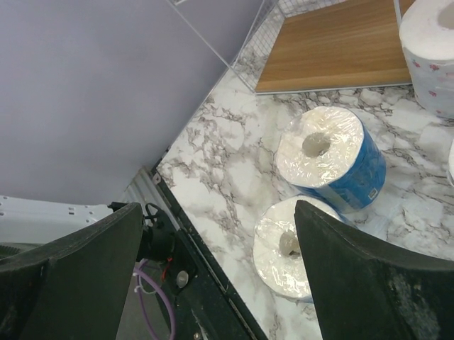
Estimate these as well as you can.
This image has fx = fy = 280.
To make space for a caption beside the blue rolls seen at (291, 244), away from the flower-printed white roll seen at (433, 49), should the image be padded on the left or right edge? Left.
Which of the gripper's sides, right or left, faces the blue rolls seen at (291, 244) from the wrist camera's view? Right.
Which of the blue rolls seen at (291, 244) or the flower-printed white roll seen at (433, 49) leaves more empty space between itself and the bottom of the image? The flower-printed white roll.
